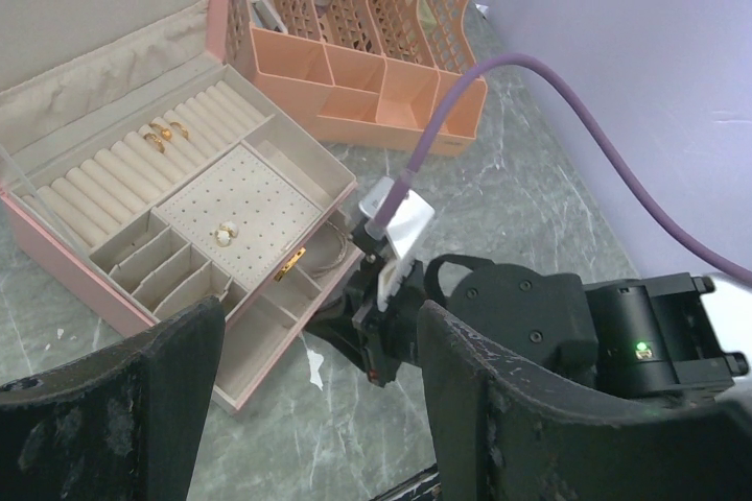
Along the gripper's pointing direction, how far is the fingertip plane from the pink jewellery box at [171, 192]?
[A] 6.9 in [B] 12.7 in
A
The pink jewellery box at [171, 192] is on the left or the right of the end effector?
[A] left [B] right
A
